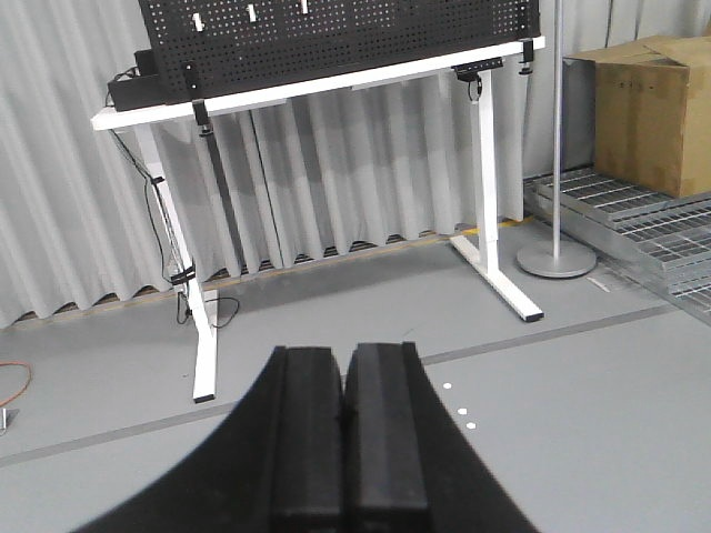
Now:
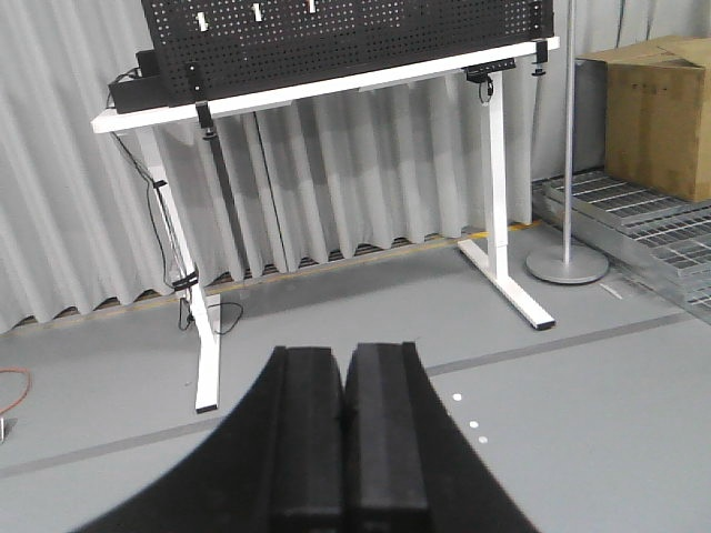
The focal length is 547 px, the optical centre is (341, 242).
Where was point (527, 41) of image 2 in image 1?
[513, 41]
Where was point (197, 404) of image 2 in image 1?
[194, 394]
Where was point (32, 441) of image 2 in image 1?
[34, 431]
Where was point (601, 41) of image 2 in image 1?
[590, 41]
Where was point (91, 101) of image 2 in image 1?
[90, 100]
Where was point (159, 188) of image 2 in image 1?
[157, 184]
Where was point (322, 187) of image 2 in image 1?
[317, 184]
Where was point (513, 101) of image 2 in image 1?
[503, 100]
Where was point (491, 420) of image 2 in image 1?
[481, 408]
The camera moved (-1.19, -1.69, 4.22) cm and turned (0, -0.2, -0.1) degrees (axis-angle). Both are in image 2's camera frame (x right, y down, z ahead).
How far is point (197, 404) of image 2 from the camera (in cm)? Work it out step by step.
Match in image 1: (194, 394)
Lens distortion: small
Corrected for the turn = (194, 394) rotated by (0, 0.2, 0.1) degrees = (196, 394)
Shift in y = 394 − 404 = -10 px
Pixels from centre = 394 − 242 = 152 px
Depth = (focal length × move down − pixels from centre × move ahead) / shift = (547 × (-1.69) − 152 × 4.22) / (-10) = (-924.43 − 641.44) / (-10) = -1565.87 / (-10) = 156.6 cm
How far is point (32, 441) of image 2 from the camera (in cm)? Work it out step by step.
Match in image 1: (34, 431)
Lens distortion: small
Corrected for the turn = (34, 431) rotated by (0, 0.2, 0.1) degrees = (36, 430)
Shift in y = 430 − 441 = -11 px
Pixels from centre = 430 − 242 = 188 px
Depth = (focal length × move down − pixels from centre × move ahead) / shift = (547 × (-1.69) − 188 × 4.22) / (-11) = (-924.43 − 793.36) / (-11) = -1717.79 / (-11) = 156.2 cm
